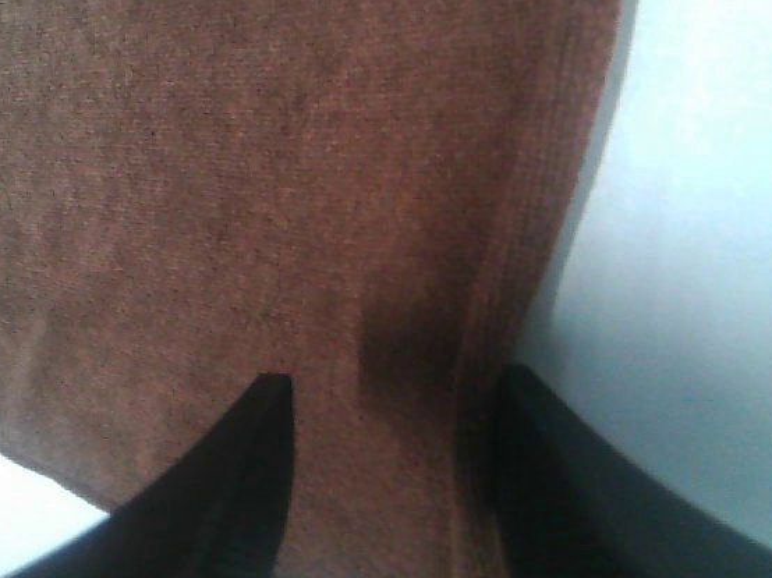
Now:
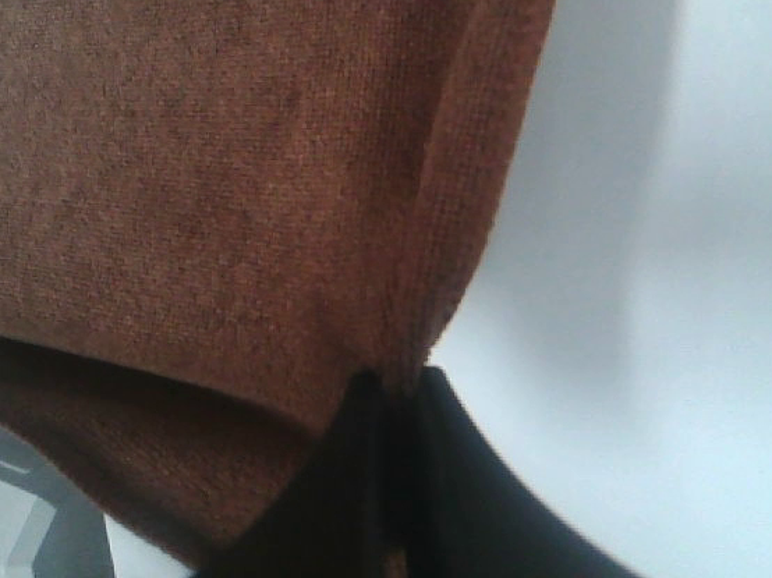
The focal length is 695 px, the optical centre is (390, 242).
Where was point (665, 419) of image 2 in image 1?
out of view
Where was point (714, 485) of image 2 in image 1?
out of view
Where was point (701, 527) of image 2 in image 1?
out of view
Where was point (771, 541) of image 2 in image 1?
out of view
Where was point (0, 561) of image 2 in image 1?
out of view
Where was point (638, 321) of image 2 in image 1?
out of view
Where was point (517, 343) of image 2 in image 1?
out of view
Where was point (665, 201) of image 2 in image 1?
out of view
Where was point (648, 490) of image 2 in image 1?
out of view
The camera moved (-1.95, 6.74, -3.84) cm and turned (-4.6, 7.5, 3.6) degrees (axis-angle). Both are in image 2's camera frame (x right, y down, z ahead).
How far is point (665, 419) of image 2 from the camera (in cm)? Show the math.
Same point in image 1: out of view, so can't triangulate
Depth by eye ≈ 17.5 cm
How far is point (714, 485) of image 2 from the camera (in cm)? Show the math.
Same point in image 1: out of view, so can't triangulate
Depth by eye ≈ 17.5 cm
